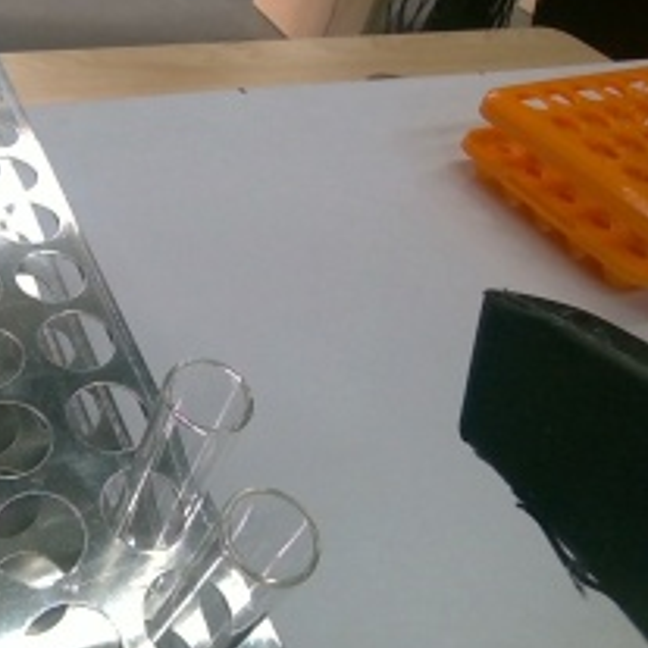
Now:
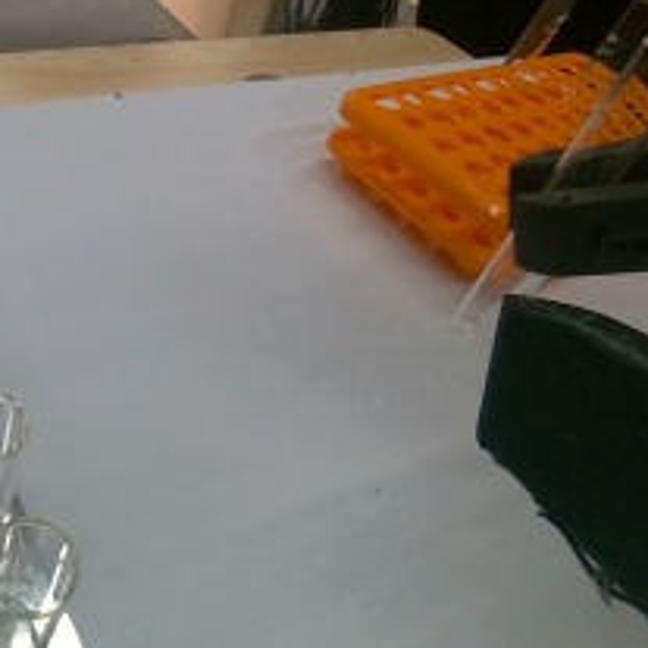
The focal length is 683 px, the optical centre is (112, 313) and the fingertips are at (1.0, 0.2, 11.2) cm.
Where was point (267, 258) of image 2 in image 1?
[401, 259]
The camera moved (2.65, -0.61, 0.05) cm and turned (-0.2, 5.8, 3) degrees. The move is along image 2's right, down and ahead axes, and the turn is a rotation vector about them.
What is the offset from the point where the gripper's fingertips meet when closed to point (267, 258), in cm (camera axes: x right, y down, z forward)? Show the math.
Same point in image 1: (401, 259)
Lens distortion: small
Corrected for the turn = (401, 259) rotated by (0.2, -5.8, -3) degrees = (320, 246)
Shift in x = 320 − 267 = 53 px
Pixels from centre = 320 − 112 = 208 px
Depth = (focal length × move right − pixels from centre × move ahead) / shift = (683 × 2.65 − 208 × 0.05) / 53 = (1809.95 − 10.4) / 53 = 1799.55 / 53 = 34.0 cm
Right of the camera = (x − centre x) × depth / focal length = (267 − 112) × 34.0 / 683 = 7.7 cm
Down from the camera = (y − centre y) × depth / focal length = (258 − 313) × 34.0 / 683 = -2.7 cm
From the fingertips = (right, down, depth) − fingertips = (7.7, -2.7, 34.0) − (1.0, 0.2, 11.2) = (6.7, -2.9, 22.8) cm
Would the fingertips close on that exact spot? no
